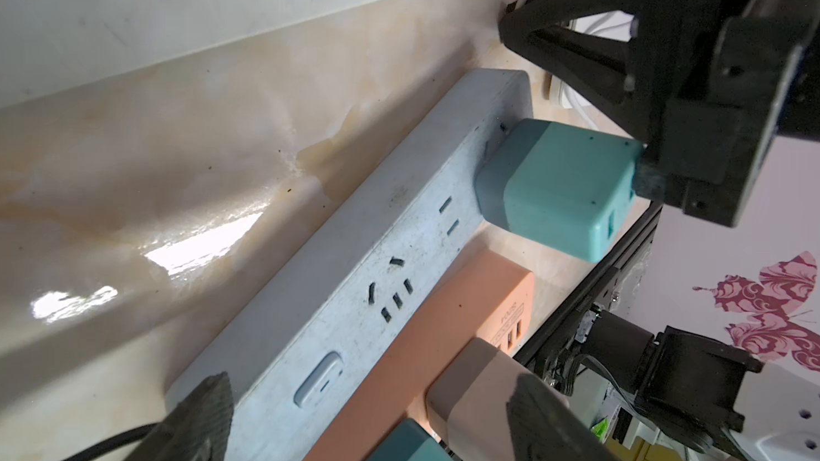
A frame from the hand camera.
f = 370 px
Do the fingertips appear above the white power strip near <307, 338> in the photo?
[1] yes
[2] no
[2]
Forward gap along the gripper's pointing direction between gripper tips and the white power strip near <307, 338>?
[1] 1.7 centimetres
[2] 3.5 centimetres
[1]
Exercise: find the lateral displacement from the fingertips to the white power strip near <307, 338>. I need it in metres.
Left: 0.017 metres.
